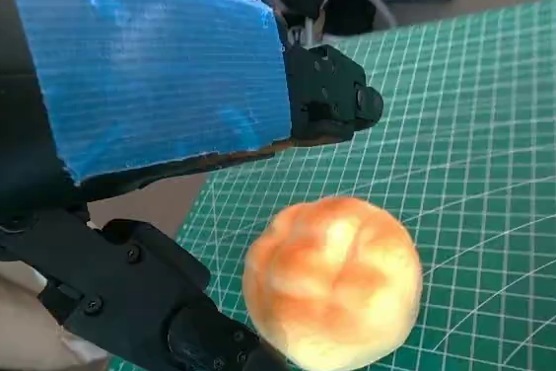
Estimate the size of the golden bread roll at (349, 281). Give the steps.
Actual span: about 7.1 cm
Edges: (246, 303), (420, 266)
Span in the image = sqrt((420 - 246)^2 + (303 - 266)^2) = 178 px
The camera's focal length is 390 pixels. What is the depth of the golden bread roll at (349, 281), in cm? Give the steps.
Distance = focal length * actual span / span in the image = 390 * 7.1 / 178 = 15.6 cm
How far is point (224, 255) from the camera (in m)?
0.234
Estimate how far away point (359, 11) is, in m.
1.165
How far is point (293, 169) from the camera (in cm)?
25.2
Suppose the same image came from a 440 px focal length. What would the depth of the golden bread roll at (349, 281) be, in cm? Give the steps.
Distance = focal length * actual span / span in the image = 440 * 7.1 / 178 = 17.6 cm
